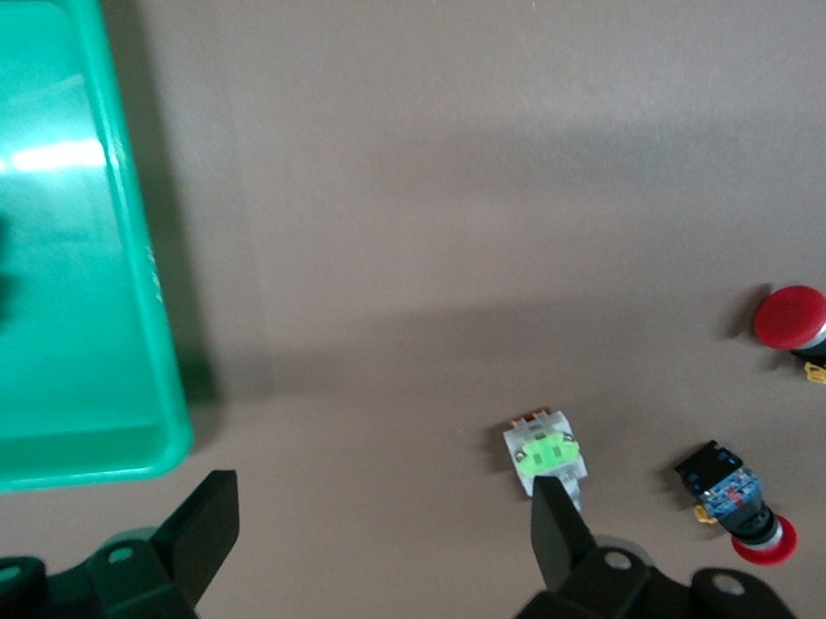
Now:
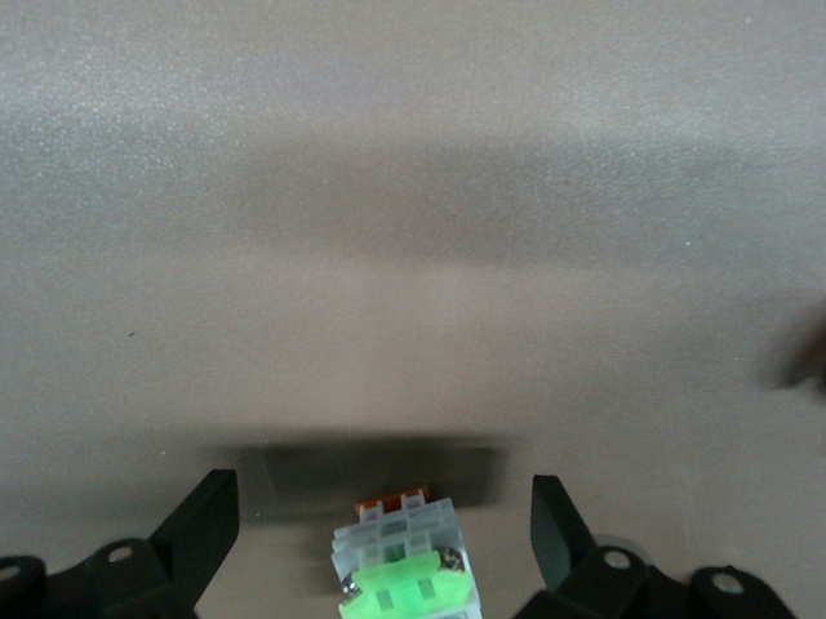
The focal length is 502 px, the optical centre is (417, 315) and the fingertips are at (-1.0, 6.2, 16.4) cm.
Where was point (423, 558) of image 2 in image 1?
[555, 436]
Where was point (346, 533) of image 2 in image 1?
[510, 432]
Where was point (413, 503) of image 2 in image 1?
[541, 416]
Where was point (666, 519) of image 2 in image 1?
[670, 406]
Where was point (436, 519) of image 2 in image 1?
[556, 420]
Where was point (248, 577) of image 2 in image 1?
[456, 465]
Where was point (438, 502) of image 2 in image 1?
[554, 413]
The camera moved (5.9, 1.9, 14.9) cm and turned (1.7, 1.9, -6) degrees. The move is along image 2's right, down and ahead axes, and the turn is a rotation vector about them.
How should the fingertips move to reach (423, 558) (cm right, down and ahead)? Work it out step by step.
Same point in image 1: (555, 436)
Lens distortion: small
Without the rotation = (555, 436) rotated by (-1.7, -1.9, 6) degrees = (524, 464)
Disparity in x = 524 - 423 = 101 px
Pixels from centre = 524 - 417 = 107 px
Depth = (focal length * move right - pixels from centre * move ahead) / disparity = (502 * 5.9 - 107 * 14.9) / 101 = (2961.8 - 1594.3) / 101 = 1367.5 / 101 = 13.5 cm
Right of the camera = (x - centre x) * depth / focal length = (423 - 417) * 13.5 / 502 = 0.2 cm
Down from the camera = (y - centre y) * depth / focal length = (558 - 315) * 13.5 / 502 = 6.5 cm
Offset = (right, down, depth) - fingertips = (0.2, 6.5, 13.5) - (-1.0, 6.2, 16.4) = (1.2, 0.3, -2.9) cm
If I closed now, would that point be between the fingertips? maybe
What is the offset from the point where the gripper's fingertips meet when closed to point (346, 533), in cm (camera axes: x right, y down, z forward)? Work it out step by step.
Same point in image 1: (510, 432)
Lens distortion: small
Without the rotation = (510, 432) rotated by (-1.7, -1.9, 6) degrees = (480, 455)
Disparity in x = 480 - 346 = 134 px
Pixels from centre = 480 - 417 = 63 px
Depth = (focal length * move right - pixels from centre * move ahead) / disparity = (502 * 5.9 - 63 * 14.9) / 134 = (2961.8 - 938.7) / 134 = 2023.1 / 134 = 15.1 cm
Right of the camera = (x - centre x) * depth / focal length = (346 - 417) * 15.1 / 502 = -2.1 cm
Down from the camera = (y - centre y) * depth / focal length = (533 - 315) * 15.1 / 502 = 6.6 cm
Offset = (right, down, depth) - fingertips = (-2.1, 6.6, 15.1) - (-1.0, 6.2, 16.4) = (-1.1, 0.4, -1.3) cm
If I closed now, would that point be between the fingertips? yes
